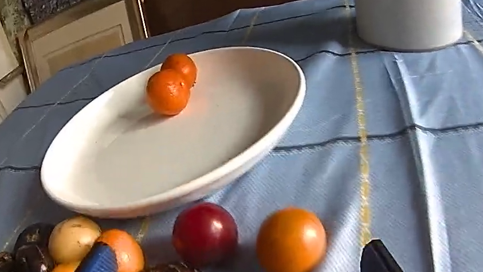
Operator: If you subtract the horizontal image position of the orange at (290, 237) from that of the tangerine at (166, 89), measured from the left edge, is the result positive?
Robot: no
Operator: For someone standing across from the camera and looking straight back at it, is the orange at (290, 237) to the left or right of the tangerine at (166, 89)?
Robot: left
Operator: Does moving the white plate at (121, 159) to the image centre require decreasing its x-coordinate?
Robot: no
